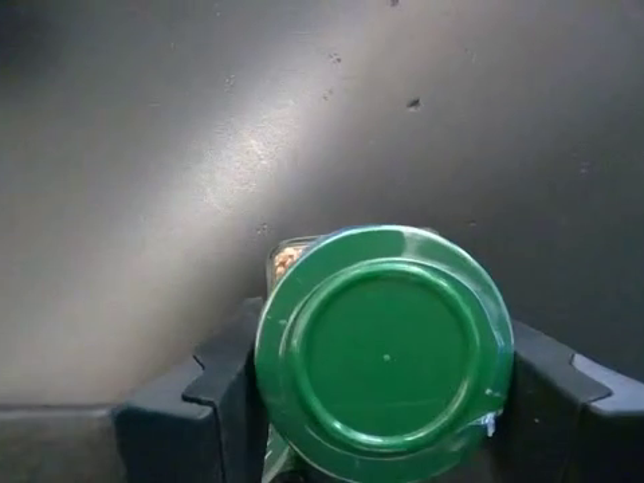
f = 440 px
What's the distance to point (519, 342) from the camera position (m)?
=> 0.078 metres.
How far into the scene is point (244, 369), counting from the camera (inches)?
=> 2.8 inches.
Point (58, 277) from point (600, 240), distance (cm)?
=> 22.4 centimetres.
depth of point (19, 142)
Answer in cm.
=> 16.7 centimetres.
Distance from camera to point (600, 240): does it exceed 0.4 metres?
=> No.
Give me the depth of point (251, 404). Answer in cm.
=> 6.7 centimetres.
